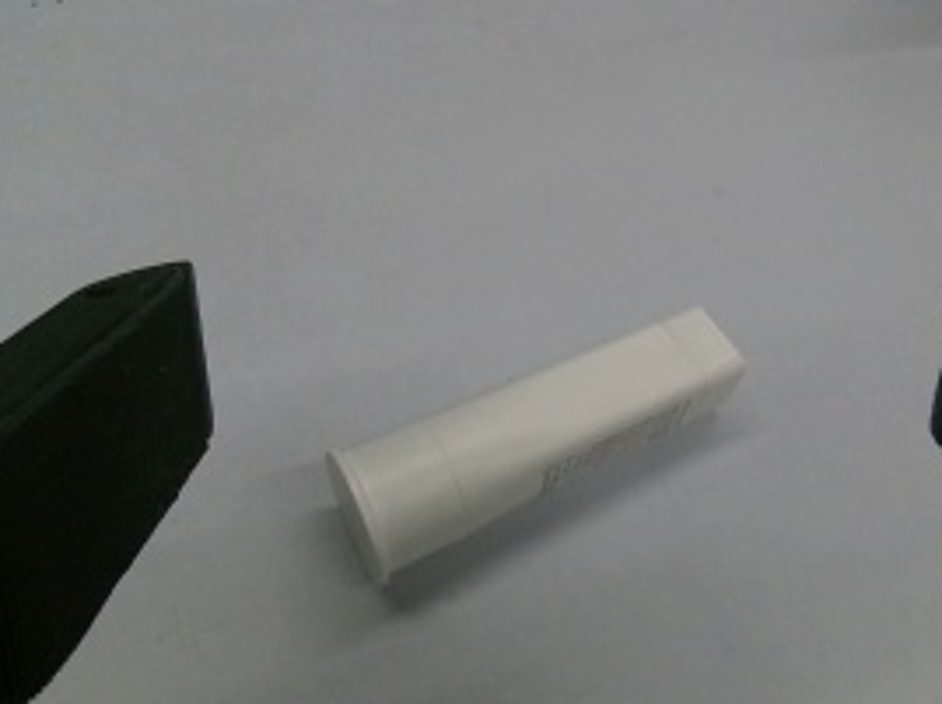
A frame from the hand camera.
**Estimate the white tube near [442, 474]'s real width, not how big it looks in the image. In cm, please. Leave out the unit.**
2.2

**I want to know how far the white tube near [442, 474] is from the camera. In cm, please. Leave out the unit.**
14.3

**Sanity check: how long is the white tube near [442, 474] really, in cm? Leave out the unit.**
9.0

